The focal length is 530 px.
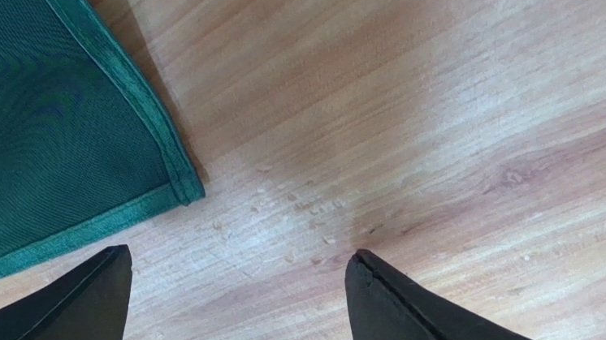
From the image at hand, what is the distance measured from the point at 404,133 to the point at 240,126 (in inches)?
1.72

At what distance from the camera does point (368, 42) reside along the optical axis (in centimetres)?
13.4

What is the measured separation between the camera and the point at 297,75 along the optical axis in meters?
0.138

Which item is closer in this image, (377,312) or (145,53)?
(377,312)

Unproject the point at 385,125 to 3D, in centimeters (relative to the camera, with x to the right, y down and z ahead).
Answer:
(2.1, -1.2, 14.3)

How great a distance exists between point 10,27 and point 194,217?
0.241 ft

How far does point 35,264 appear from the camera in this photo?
0.168 meters

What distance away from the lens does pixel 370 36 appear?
133 mm

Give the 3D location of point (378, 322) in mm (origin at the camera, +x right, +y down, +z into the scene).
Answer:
(16, 33, 116)

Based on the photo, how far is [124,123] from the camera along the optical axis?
14.4 centimetres

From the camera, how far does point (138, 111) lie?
0.463 ft

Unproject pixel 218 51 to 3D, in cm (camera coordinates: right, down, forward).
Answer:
(-2.2, -3.1, 13.6)

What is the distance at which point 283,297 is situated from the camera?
0.553ft

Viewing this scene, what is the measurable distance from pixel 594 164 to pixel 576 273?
3.5 centimetres

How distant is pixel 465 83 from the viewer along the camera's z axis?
0.137 m

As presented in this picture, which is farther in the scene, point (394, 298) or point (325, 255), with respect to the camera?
point (325, 255)

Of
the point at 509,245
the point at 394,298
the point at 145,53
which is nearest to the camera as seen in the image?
the point at 394,298

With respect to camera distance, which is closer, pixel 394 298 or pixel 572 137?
pixel 394 298

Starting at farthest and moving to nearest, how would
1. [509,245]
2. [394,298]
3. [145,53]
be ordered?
[509,245] → [145,53] → [394,298]

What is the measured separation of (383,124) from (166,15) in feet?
0.206

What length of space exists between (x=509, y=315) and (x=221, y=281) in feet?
0.296

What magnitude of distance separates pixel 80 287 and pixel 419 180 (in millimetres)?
93

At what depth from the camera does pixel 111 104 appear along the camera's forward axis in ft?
0.464
